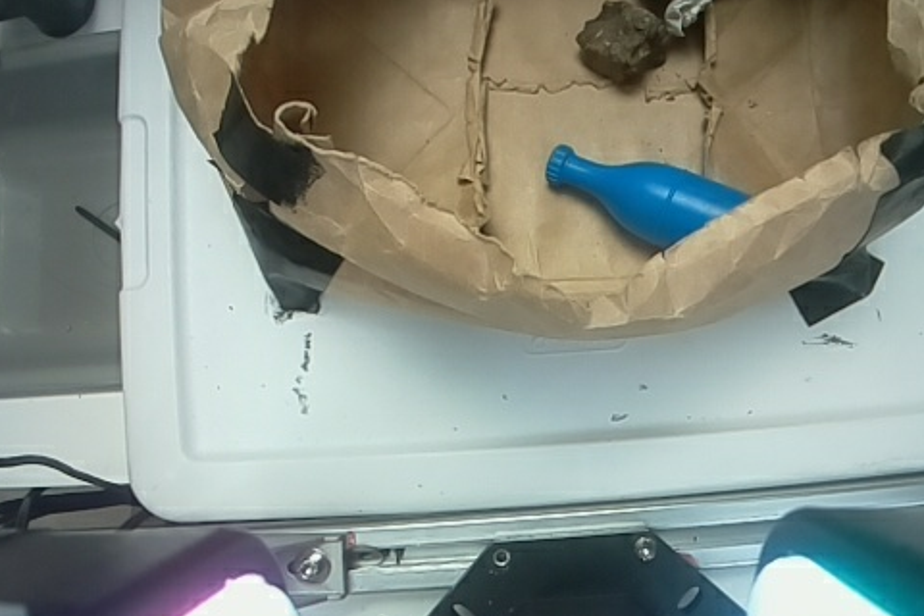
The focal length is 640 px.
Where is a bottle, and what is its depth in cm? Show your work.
Pixel: (661, 203)
Edges: (630, 231), (652, 164)
Size in pixels = sqrt((652 - 630)^2 + (231 - 164)^2) = 71 px
Physical size ≈ 2.9 cm
Distance = focal length * physical size / size in pixels = 640 * 2.9 / 71 = 26.1 cm
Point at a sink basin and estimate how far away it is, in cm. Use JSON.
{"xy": [20, 278], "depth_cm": 36.0}
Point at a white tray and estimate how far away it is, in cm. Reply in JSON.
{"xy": [366, 405], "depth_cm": 28.5}
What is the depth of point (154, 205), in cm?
29.7
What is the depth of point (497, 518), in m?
0.28
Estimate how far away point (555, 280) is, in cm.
28.5
